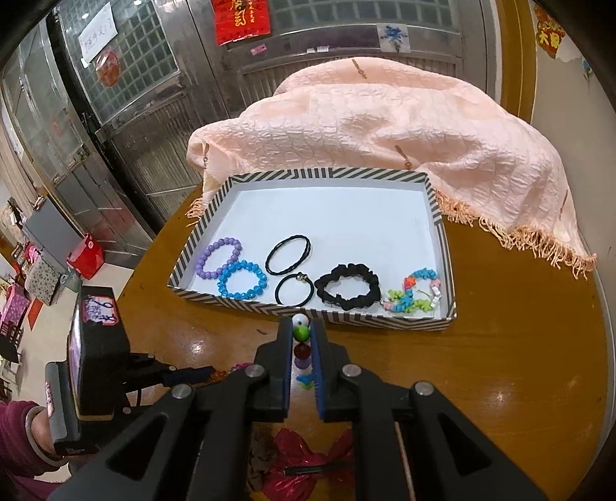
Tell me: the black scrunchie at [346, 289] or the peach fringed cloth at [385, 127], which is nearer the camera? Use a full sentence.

Measured from the camera, the closer of the black scrunchie at [346, 289] and the peach fringed cloth at [385, 127] is the black scrunchie.

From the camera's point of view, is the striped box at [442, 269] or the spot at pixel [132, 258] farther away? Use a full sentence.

Between the spot at pixel [132, 258] and the striped box at [442, 269], the more distant from the lens is the spot at pixel [132, 258].

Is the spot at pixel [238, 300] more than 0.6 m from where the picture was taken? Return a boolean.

false

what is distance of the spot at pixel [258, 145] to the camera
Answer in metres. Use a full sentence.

The scene depth at the spot at pixel [258, 145] is 0.378 m.

